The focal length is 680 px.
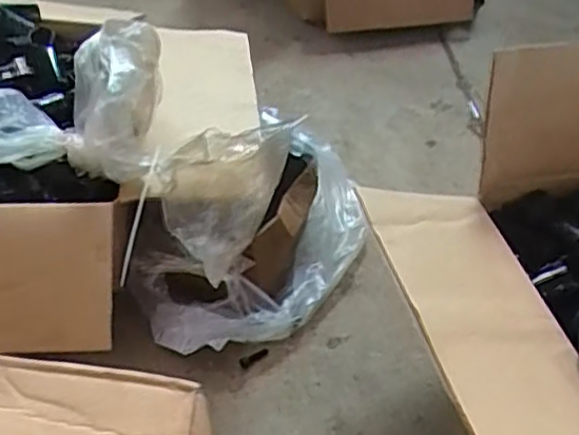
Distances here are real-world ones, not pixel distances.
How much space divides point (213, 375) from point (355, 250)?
210mm

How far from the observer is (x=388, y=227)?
0.574 m

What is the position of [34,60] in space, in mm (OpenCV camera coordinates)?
(-276, -170, 732)

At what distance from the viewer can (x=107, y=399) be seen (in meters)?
0.494

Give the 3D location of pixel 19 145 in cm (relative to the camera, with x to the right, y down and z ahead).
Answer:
(-25.3, -6.8, 63.2)

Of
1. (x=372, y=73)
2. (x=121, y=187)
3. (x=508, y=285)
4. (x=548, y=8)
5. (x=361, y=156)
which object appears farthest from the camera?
(x=548, y=8)

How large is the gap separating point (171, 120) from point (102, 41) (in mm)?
97

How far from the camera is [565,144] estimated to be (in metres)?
0.661

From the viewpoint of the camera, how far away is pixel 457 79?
3.334 feet

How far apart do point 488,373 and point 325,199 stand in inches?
12.16

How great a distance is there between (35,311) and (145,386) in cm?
16.2

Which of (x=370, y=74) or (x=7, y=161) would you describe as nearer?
(x=7, y=161)

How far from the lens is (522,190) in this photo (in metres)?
0.685

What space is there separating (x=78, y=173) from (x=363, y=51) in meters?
0.565

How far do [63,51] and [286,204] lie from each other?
0.321m

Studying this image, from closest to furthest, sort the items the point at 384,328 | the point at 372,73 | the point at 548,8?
the point at 384,328, the point at 372,73, the point at 548,8

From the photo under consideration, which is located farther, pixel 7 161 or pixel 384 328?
pixel 384 328

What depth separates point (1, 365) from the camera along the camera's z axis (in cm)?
50.9

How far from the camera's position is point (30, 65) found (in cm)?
73.4

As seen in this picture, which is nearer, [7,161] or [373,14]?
[7,161]

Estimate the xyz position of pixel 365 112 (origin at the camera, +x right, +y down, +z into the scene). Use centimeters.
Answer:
(10.6, -14.6, 94.8)

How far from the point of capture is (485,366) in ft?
1.624

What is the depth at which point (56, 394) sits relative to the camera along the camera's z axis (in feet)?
1.629
